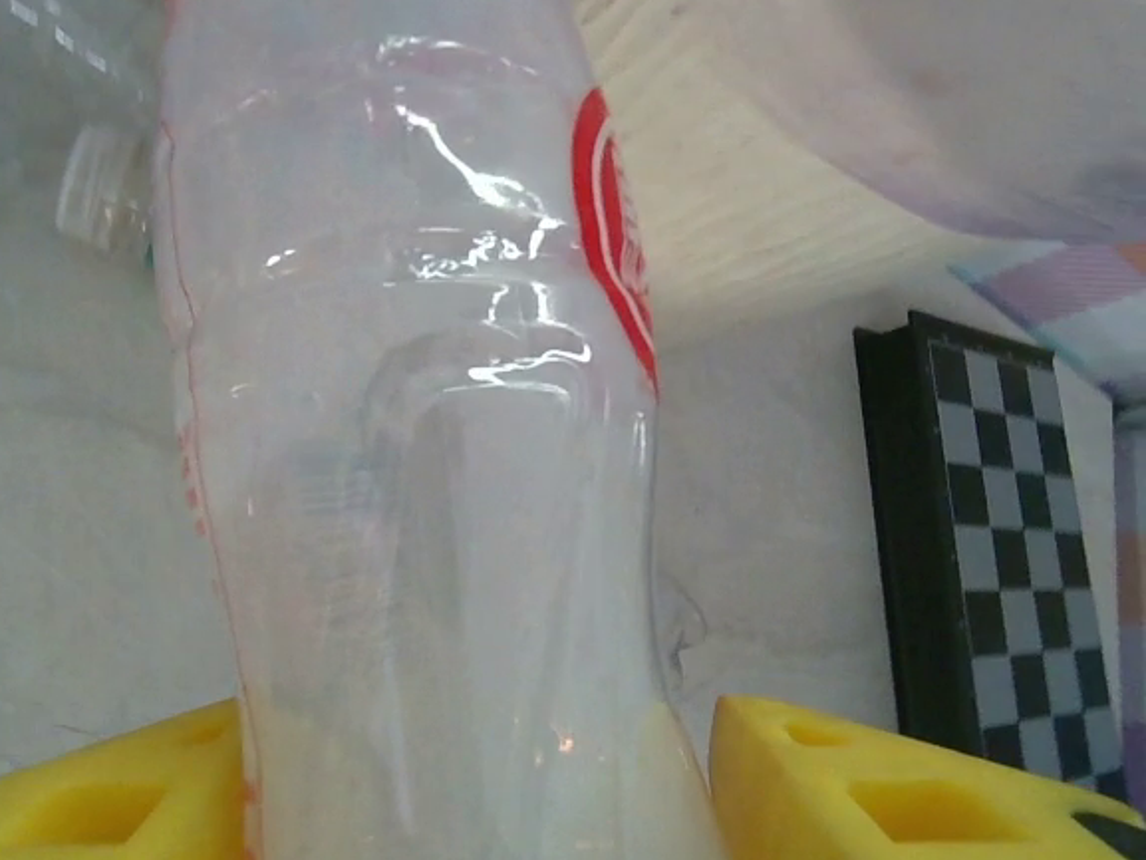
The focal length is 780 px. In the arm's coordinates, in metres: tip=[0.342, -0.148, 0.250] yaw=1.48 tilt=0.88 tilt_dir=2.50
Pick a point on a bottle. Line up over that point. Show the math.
Bottle: at (416, 439)
Spot straight below the gripper: (163, 681)
Offset right in the picture: about -0.024 m (measured in the arm's xy plane; from this camera angle, the point appears right of the landing spot)
Offset up in the picture: about 0.028 m
Picture right, in the arm's axes = (cos(yaw), sin(yaw)) = (cos(1.48), sin(1.48)) = (0.091, 0.996)
Picture up, in the arm's axes = (-sin(yaw), cos(yaw)) = (-0.996, 0.091)
Move = offset right * picture right + offset up * picture up = -0.024 * (0.091, 0.996) + 0.028 * (-0.996, 0.091) = (-0.030, -0.021) m
Target = tip + move = (0.342, -0.148) + (-0.030, -0.021) = (0.312, -0.169) m
Length of the move = sqrt((-0.030)^2 + (-0.021)^2) = 0.037 m
Lined up already (within 0.02 m)? 0.037 >= 0.02, so no
